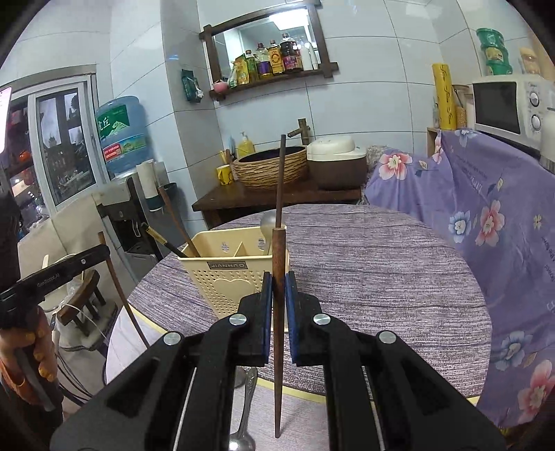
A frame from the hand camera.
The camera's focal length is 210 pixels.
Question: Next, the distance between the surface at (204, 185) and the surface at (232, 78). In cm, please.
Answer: Approximately 64.4 centimeters

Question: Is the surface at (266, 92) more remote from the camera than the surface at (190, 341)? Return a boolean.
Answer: True

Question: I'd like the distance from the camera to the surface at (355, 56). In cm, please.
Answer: Approximately 85.7 centimeters

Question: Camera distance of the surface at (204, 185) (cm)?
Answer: Approximately 112.3 centimeters

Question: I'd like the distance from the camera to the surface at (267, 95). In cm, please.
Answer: Approximately 109.5 centimeters

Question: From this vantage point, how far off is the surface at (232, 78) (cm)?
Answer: Approximately 99.8 centimeters

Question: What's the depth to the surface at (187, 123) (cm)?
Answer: Approximately 96.3 centimeters

